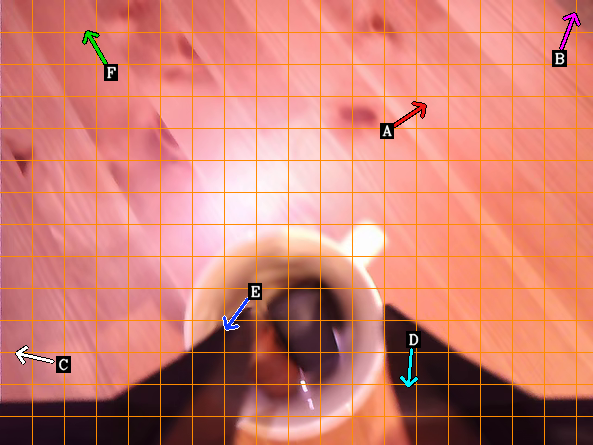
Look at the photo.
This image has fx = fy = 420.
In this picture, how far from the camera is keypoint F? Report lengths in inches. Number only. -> 11.8
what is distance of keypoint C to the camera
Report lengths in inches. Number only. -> 9.2
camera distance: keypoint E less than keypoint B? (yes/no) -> Yes
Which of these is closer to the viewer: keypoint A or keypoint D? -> keypoint D
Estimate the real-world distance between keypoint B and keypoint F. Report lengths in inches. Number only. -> 14.6
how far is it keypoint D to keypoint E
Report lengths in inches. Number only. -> 1.9
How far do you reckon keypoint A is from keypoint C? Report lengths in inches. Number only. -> 11.7
